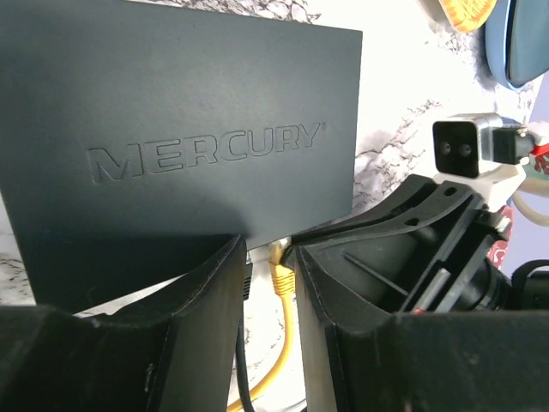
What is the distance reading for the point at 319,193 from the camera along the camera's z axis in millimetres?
178

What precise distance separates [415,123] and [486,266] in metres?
0.143

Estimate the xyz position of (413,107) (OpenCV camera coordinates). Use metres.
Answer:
(0.122, -0.091, 0.297)

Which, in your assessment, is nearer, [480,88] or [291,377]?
[291,377]

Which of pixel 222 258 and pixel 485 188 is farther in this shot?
pixel 485 188

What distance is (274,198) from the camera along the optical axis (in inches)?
6.28

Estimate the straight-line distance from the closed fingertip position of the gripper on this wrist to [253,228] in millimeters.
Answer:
13

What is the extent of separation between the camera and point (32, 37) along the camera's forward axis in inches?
3.52

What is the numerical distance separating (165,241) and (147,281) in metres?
0.017

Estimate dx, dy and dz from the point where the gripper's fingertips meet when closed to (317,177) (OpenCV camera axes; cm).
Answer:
(2.8, -3.6, 2.5)

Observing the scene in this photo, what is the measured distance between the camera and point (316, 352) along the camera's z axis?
68 mm

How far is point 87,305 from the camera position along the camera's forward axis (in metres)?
0.119

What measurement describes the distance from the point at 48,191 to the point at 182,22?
69mm

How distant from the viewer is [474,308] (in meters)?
0.223

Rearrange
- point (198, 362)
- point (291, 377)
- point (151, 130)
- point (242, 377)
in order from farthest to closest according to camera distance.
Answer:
point (291, 377)
point (242, 377)
point (151, 130)
point (198, 362)

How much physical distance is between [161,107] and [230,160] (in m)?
0.034

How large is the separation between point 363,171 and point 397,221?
74 mm

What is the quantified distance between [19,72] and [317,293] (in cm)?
10.0

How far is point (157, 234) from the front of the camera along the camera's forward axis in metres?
0.128

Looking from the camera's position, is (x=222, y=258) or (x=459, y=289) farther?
(x=459, y=289)

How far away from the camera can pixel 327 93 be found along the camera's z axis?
161 millimetres

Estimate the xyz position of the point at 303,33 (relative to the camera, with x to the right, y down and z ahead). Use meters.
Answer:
(0.011, -0.076, 0.143)

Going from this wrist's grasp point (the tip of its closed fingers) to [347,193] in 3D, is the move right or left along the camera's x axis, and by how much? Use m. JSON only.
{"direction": "right", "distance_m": 0.048}

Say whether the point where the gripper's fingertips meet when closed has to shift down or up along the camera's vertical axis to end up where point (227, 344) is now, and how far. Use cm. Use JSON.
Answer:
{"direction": "down", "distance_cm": 3.5}

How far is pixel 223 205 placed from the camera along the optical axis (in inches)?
5.63

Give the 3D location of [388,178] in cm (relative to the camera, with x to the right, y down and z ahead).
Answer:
(10.0, -2.8, 30.1)

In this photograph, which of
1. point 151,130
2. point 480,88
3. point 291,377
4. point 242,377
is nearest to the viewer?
point 151,130
